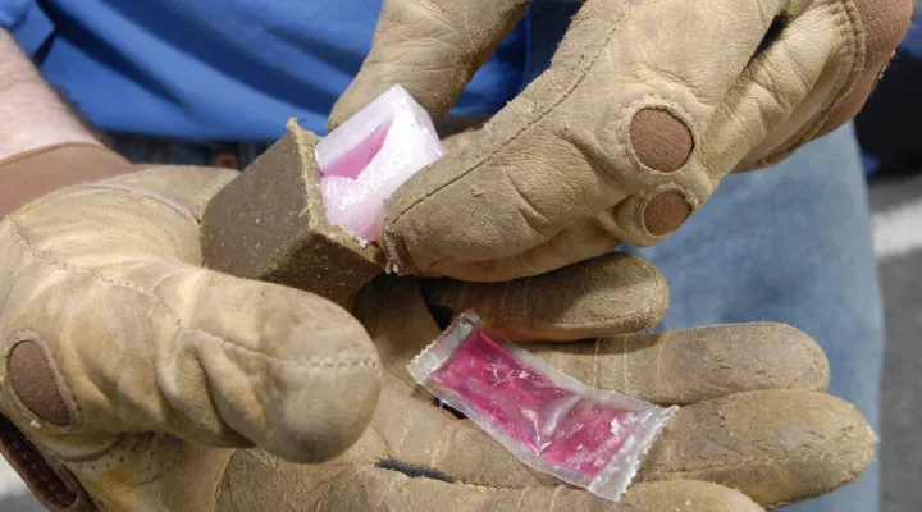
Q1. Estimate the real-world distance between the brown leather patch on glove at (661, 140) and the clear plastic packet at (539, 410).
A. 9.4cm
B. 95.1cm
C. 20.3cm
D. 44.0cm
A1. A

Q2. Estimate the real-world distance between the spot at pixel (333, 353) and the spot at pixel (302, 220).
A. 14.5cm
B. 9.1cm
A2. B

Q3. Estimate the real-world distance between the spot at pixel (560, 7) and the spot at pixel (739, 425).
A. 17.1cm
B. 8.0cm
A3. A

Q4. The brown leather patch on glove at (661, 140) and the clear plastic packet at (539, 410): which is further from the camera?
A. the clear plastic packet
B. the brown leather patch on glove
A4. A

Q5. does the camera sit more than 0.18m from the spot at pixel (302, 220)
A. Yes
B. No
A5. A

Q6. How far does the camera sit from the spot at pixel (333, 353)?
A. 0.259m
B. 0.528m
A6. A

